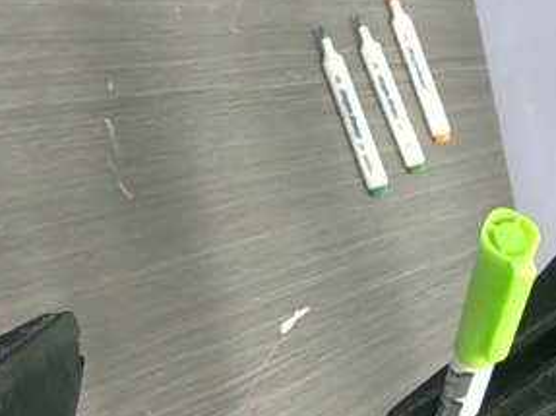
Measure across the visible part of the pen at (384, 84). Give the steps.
Actual size ≈ 10.9 cm
Endpoints: (359, 18), (417, 170)
Apparent size = √((417 − 359)² + (170 − 18)²) = 163 px
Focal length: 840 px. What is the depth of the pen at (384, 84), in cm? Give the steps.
Distance from the camera = focal length × actual size ÷ apparent size = 840 × 10.9 ÷ 163 = 56.2 cm
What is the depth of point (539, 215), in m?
0.721
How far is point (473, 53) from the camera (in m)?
0.670
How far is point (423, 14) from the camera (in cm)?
62.0
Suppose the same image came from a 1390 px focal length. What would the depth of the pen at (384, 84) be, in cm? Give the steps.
Distance from the camera = focal length × actual size ÷ apparent size = 1390 × 10.9 ÷ 163 = 93.0 cm
